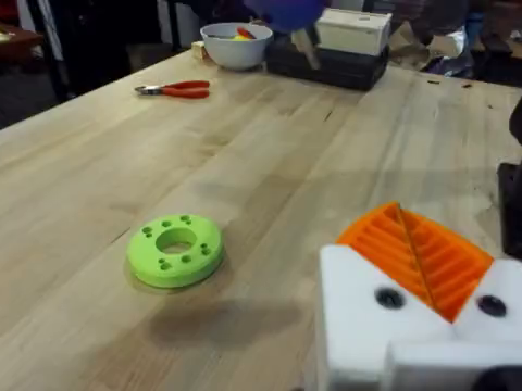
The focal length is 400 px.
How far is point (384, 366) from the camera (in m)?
0.087
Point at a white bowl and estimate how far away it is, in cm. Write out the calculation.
Pixel: (237, 54)
Endpoints: (204, 46), (265, 46)
Size in the image = 265 − 204 = 61 px
Physical size ≈ 12.4 cm
Distance = focal length × physical size ÷ size in the image = 400 × 12.4 ÷ 61 = 81.3 cm
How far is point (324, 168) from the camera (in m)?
0.546
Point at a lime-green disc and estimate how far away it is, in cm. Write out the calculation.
Pixel: (175, 246)
Endpoints: (127, 251), (222, 251)
Size in the image = 222 − 127 = 95 px
Physical size ≈ 8.7 cm
Distance = focal length × physical size ÷ size in the image = 400 × 8.7 ÷ 95 = 36.6 cm
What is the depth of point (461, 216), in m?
0.477
